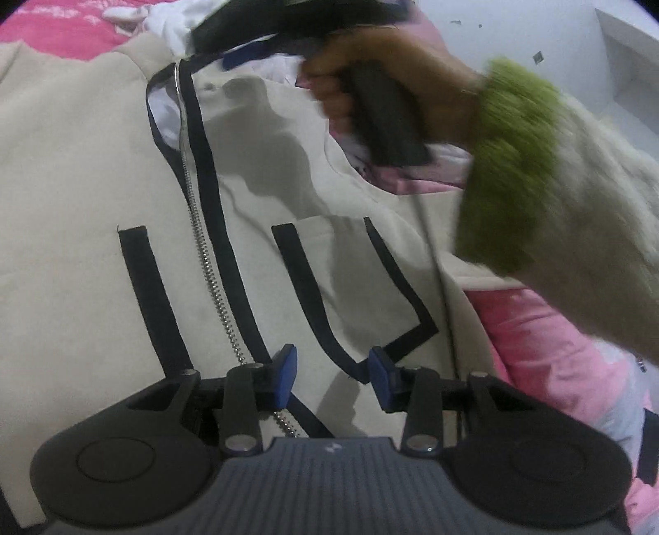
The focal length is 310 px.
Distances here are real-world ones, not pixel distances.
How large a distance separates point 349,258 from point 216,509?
0.654ft

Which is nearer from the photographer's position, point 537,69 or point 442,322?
point 442,322

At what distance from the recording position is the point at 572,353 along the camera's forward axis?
298 millimetres

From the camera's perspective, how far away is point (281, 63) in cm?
34.6

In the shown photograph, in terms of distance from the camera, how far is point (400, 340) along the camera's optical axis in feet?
0.733

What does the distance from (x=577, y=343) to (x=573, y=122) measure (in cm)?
32.5

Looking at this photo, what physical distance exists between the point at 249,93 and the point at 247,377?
0.273m

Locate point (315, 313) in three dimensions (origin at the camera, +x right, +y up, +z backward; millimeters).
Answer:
(-10, -21, -188)

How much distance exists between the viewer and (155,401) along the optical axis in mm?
76

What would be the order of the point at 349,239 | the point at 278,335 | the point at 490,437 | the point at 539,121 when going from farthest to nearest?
the point at 349,239, the point at 278,335, the point at 539,121, the point at 490,437

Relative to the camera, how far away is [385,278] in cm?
24.1

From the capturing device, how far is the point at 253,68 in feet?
1.013

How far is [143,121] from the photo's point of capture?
0.181m

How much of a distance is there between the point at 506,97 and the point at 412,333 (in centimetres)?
18.0

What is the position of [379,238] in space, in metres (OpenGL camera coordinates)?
(0.039, 0.034, -0.256)

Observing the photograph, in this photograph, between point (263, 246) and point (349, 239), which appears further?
point (349, 239)

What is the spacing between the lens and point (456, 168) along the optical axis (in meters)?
0.390

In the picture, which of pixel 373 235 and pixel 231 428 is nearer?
pixel 231 428

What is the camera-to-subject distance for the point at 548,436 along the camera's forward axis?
5.2 cm

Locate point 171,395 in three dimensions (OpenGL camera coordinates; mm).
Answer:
(-50, -36, -81)

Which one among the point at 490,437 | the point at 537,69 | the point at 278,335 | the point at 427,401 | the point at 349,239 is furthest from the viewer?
the point at 537,69

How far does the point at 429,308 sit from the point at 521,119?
175 mm

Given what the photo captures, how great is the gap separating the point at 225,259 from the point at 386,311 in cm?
12.3
